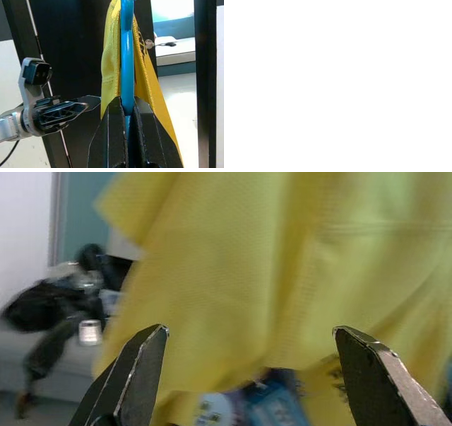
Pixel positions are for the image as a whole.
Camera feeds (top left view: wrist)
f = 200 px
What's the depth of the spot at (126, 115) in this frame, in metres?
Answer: 0.088
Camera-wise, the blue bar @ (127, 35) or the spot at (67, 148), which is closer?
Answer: blue bar @ (127, 35)
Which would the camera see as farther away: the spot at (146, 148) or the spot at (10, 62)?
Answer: spot at (10, 62)
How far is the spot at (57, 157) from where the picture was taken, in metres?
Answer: 1.013
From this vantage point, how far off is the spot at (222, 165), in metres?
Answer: 0.924
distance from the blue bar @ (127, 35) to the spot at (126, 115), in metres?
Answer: 0.041
